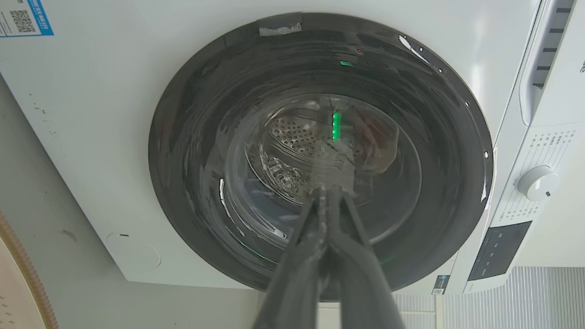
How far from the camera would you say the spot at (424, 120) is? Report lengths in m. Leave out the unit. 0.390
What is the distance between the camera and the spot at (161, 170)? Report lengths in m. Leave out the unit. 0.486
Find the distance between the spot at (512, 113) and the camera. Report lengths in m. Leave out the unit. 0.422
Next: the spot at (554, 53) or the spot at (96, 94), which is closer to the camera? spot at (554, 53)
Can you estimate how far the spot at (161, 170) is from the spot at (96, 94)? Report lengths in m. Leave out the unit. 0.145
